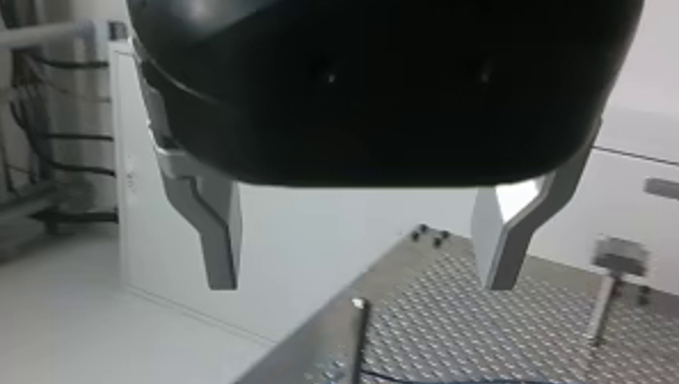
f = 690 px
Query: I'm trying to figure out if the small grey block at (620, 254) or point (44, 241) is closer to the camera. Which?
Result: small grey block at (620, 254)
Query: I'm trying to figure out if point (163, 350) or point (664, 312) is closer to the camera. Which?
Result: point (664, 312)
Query: I'm trying to figure out if point (408, 362) or point (94, 120) is closer to the camera. Which?
Result: point (408, 362)
Query: I'm trying to figure out if point (645, 81) or point (92, 108) is closer to the camera. Which?
Result: point (645, 81)
Query: Give the 3D distance separating the small grey block at (620, 254) and point (163, 350). I need it in cm. Number only.
Result: 135
Query: Estimate the true distance between point (645, 81) and point (94, 120). I need it in cm. Number only.
Result: 151
Query: How far is point (92, 108) from point (408, 362) (cm)? Number only.
Result: 171
